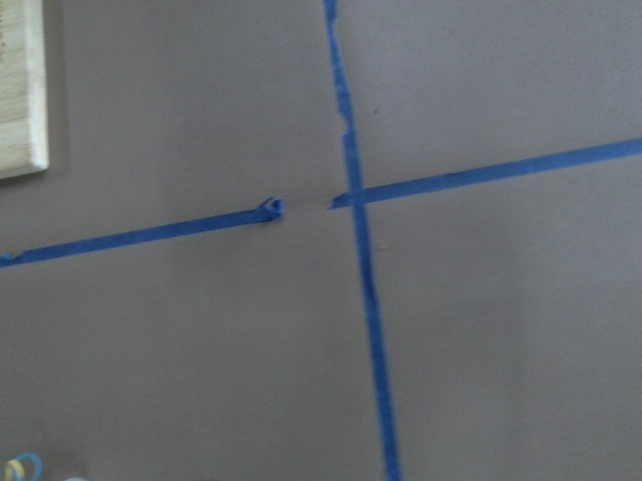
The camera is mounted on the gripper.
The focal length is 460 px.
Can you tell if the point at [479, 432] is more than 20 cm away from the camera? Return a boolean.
true
